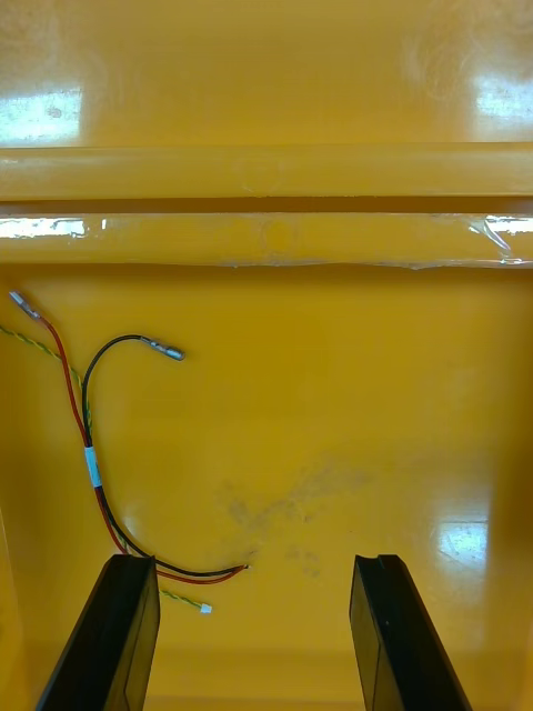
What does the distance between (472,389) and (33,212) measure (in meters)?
0.200

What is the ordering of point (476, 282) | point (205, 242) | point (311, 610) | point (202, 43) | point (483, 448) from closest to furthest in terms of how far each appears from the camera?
point (205, 242) → point (202, 43) → point (476, 282) → point (483, 448) → point (311, 610)

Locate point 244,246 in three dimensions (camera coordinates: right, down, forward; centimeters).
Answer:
(-0.4, -3.3, 13.4)

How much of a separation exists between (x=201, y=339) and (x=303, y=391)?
0.183 feet

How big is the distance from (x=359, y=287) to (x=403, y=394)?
58 mm

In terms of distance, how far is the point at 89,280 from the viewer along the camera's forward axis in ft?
0.670

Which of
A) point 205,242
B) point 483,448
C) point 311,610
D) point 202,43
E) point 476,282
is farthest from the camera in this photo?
point 311,610

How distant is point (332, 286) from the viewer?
0.661 feet

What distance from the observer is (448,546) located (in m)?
0.236

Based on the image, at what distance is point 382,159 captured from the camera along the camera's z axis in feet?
0.418

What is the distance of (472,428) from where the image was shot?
21.8 cm

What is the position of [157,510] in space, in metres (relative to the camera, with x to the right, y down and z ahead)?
(-0.054, 0.084, 0.235)

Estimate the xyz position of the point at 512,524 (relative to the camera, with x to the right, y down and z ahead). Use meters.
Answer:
(0.137, 0.091, 0.232)

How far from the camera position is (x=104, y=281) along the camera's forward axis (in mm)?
204

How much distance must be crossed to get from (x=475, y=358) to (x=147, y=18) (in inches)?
8.08

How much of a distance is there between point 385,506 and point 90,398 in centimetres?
16.3

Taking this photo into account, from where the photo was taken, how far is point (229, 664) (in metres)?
0.261

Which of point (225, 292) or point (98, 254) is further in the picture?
point (225, 292)

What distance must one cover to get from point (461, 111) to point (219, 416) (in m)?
0.172

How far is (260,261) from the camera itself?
13.6cm

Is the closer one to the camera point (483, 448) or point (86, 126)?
point (86, 126)

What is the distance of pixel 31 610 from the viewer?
0.838ft

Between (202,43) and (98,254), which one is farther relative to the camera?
(202,43)
